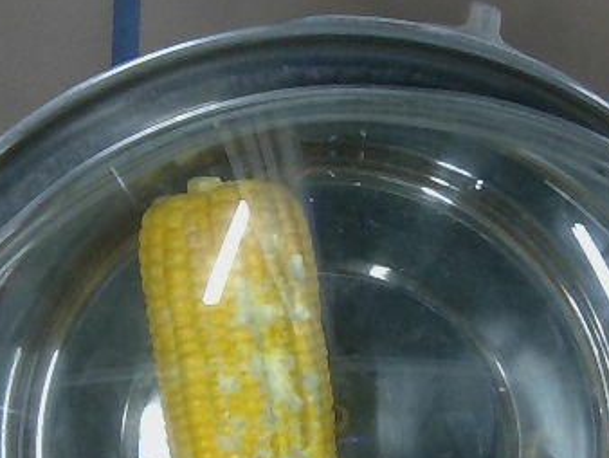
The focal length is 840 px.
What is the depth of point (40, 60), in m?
0.317
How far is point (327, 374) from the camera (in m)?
0.246
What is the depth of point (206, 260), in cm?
23.0
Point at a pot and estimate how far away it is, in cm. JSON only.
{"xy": [572, 359], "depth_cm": 26.4}
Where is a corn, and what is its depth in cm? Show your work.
Pixel: (227, 251)
Edges: (161, 391), (327, 368)
Span in the image = √((327 − 161)² + (391 − 368)²) = 168 px
Real span ≈ 4.8 cm
Depth = focal length × real span ÷ span in the image = 840 × 4.8 ÷ 168 = 24.0 cm
